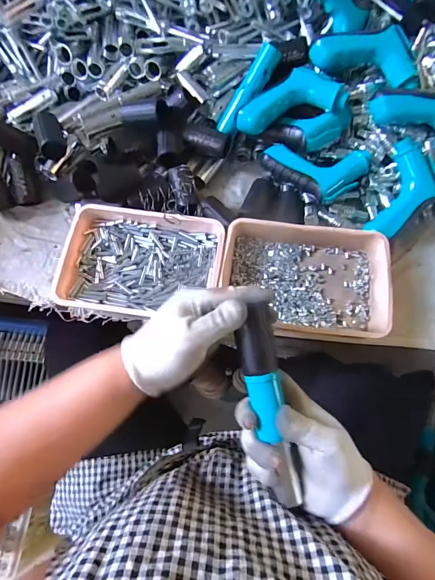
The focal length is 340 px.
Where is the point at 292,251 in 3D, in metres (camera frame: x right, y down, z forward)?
(0.102, -0.052, 0.460)

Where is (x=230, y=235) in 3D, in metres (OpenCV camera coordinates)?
(0.017, -0.069, 0.431)

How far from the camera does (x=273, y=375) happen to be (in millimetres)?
299

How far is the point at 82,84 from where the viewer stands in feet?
1.659

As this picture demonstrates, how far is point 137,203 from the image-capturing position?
454 millimetres

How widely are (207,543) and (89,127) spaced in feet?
1.614

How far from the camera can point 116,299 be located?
43.5 cm

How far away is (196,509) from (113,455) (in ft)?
0.854

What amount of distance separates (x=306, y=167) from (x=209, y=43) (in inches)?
9.29

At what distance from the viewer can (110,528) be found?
0.248m

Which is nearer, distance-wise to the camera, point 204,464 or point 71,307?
point 204,464

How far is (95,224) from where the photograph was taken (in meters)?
0.460

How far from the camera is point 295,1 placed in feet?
1.604

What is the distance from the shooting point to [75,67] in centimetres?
49.8

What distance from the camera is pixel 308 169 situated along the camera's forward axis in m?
0.453

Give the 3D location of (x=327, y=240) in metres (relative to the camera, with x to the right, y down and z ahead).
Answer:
(0.145, -0.065, 0.444)

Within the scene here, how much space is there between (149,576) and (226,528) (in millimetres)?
72

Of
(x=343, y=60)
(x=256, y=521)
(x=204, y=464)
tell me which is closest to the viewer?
(x=256, y=521)

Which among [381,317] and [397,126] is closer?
[381,317]

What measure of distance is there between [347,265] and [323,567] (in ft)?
1.084

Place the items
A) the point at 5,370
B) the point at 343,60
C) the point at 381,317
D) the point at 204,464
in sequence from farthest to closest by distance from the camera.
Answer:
1. the point at 5,370
2. the point at 343,60
3. the point at 381,317
4. the point at 204,464

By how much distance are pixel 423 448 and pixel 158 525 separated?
833mm

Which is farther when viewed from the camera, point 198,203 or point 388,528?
point 198,203
